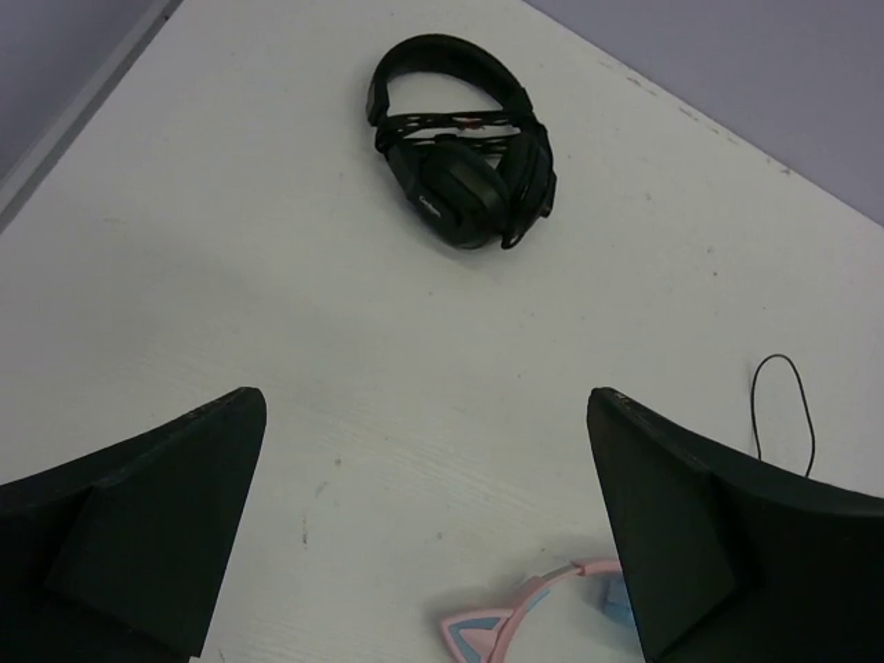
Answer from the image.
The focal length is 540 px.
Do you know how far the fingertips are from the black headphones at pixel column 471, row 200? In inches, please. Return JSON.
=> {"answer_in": 11.4}
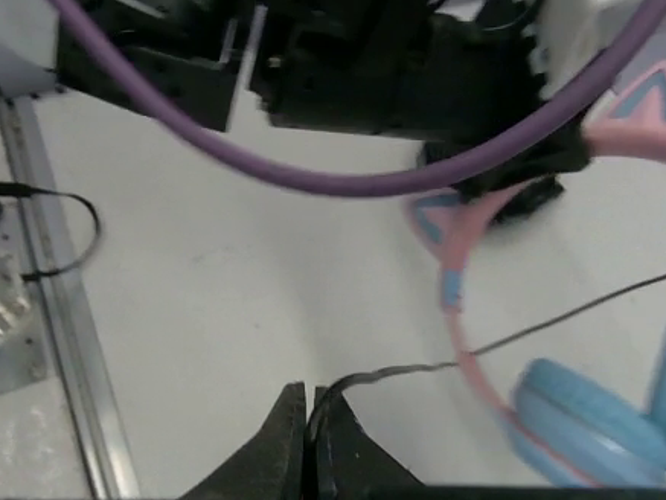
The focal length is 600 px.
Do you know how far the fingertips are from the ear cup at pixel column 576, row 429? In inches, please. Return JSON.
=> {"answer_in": 8.6}
